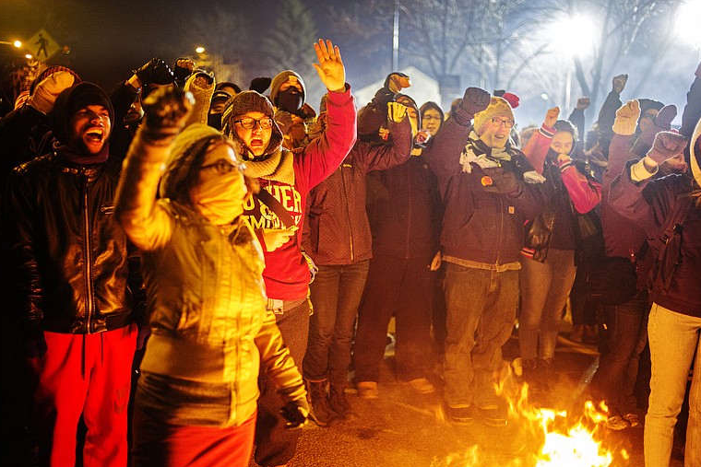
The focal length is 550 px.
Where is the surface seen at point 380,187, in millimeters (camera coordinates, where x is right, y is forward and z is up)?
(325, 5908, 499)

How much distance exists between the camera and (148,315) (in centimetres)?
242

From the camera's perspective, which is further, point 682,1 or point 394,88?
point 682,1

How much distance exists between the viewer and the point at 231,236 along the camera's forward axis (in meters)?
2.47

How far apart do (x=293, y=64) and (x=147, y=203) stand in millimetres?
46183

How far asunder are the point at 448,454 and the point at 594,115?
31.5 m

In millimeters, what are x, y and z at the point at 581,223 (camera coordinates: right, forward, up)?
(2603, 6137, 115)

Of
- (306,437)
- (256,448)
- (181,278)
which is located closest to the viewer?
(181,278)

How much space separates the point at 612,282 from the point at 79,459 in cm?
489

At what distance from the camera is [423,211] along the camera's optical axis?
5.98 m

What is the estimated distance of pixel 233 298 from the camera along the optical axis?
7.82ft

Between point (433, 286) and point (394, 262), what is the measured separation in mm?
825

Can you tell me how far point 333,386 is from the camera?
213 inches

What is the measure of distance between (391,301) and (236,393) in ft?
12.1

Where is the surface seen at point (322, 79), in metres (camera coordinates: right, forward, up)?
(-0.19, 3.77, 1.06)

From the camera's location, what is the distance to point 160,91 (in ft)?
6.63

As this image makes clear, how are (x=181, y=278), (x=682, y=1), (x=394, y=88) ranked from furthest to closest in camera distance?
(x=682, y=1) → (x=394, y=88) → (x=181, y=278)

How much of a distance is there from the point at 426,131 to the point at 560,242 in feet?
7.50

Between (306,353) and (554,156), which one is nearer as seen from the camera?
(306,353)

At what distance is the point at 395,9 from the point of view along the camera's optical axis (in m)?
31.2

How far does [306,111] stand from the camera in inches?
273

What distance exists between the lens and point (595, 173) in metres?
7.05

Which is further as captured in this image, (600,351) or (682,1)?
(682,1)
